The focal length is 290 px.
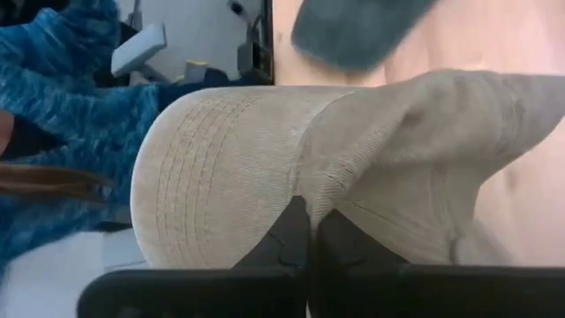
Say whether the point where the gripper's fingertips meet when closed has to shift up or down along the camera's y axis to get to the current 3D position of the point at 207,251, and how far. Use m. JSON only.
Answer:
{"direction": "down", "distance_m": 0.020}

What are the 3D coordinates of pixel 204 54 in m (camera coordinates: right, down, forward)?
(-0.390, -0.541, 1.452)

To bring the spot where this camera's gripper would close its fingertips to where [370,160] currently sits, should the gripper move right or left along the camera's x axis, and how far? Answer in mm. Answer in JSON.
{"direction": "right", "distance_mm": 22}

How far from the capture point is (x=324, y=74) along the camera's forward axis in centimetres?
36.6

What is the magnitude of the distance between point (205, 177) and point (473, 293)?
10.5 cm

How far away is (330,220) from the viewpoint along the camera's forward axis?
83 mm

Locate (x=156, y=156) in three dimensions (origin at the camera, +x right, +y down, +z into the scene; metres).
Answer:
(-0.058, -0.002, 0.132)

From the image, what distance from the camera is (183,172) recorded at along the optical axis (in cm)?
12.7

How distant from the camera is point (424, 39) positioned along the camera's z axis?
0.31 m

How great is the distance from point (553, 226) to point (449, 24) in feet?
0.70

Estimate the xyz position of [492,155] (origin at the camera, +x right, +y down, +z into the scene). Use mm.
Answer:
(98, -3, 131)

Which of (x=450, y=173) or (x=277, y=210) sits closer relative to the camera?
(x=277, y=210)

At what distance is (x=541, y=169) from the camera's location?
24.3cm

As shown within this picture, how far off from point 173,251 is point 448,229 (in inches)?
5.11

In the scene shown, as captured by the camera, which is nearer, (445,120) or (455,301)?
(455,301)

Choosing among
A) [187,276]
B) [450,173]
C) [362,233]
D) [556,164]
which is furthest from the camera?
[556,164]

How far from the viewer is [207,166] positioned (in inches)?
4.88

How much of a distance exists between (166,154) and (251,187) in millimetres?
45

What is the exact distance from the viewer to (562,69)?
247mm

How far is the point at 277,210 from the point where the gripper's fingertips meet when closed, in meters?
0.01

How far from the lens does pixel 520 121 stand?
12.8 centimetres

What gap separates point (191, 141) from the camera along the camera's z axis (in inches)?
5.09

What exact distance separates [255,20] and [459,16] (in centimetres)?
27.2

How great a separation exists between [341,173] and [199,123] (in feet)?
0.23

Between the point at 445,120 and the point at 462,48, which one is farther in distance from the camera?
the point at 462,48

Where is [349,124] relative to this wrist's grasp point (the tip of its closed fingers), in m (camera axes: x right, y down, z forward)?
(0.016, -0.033, 0.004)

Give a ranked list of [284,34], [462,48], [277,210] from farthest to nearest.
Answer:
[284,34], [462,48], [277,210]
